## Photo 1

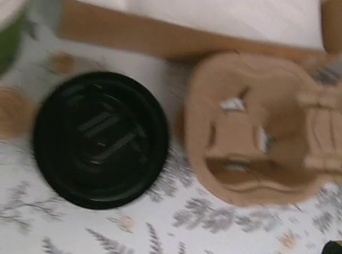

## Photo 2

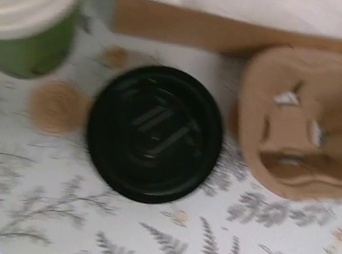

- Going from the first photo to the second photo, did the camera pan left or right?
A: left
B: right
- A
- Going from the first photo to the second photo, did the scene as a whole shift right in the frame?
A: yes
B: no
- A
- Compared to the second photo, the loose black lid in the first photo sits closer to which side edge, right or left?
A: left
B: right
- A
